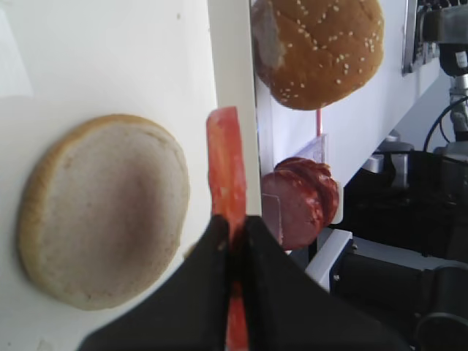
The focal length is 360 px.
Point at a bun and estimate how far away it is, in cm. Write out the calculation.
Position in the image: (104, 204)
Endpoints: (81, 308), (124, 114)
Size in pixels = sqrt((124 - 81)**2 + (308 - 114)**2) = 199 px
True size ~ 8.4 cm
Depth = focal length * true size / size in pixels = 360 * 8.4 / 199 = 15.2 cm
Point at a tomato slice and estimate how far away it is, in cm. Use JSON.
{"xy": [227, 173], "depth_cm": 11.1}
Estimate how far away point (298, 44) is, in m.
0.213
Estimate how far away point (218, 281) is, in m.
0.079
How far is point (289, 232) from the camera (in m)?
0.267
